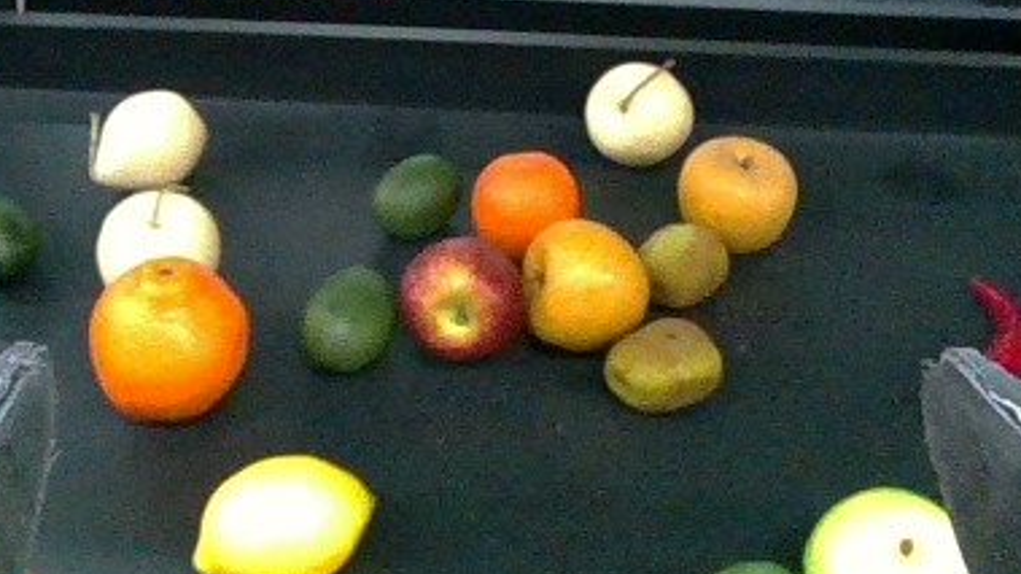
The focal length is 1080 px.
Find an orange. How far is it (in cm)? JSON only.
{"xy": [168, 324], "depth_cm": 63.7}
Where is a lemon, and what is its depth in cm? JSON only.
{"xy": [289, 518], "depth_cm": 54.7}
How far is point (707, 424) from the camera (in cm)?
67.7
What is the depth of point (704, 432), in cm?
67.2
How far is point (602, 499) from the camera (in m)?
0.625
